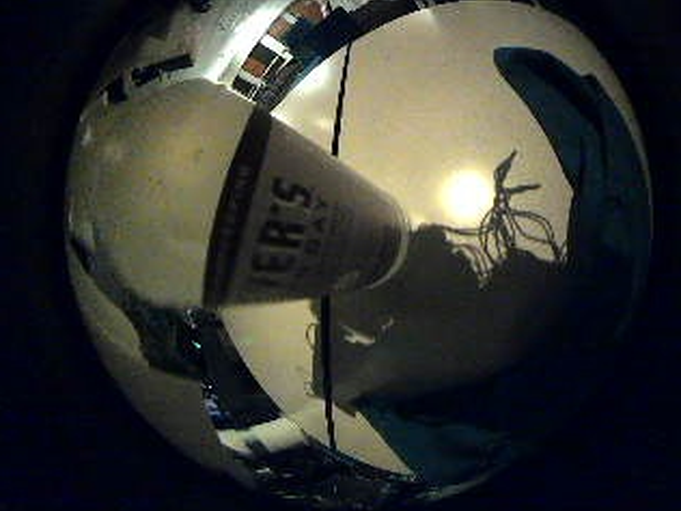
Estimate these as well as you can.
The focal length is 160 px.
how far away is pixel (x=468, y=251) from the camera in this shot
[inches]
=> Looks like 3.4 in.
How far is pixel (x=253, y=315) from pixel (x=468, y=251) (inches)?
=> I'd say 15.4 in.
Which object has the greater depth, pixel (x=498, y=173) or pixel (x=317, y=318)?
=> Pixel (x=317, y=318) is farther.
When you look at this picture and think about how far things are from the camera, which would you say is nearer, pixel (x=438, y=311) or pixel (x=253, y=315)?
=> It's pixel (x=438, y=311).
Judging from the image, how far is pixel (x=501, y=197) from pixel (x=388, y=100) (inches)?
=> roughly 6.3 in
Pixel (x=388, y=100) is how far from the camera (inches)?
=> About 4.8 in.
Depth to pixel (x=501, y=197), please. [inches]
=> 2.7 in, roughly.
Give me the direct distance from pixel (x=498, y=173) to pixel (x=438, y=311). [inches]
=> Just about 4.2 in.
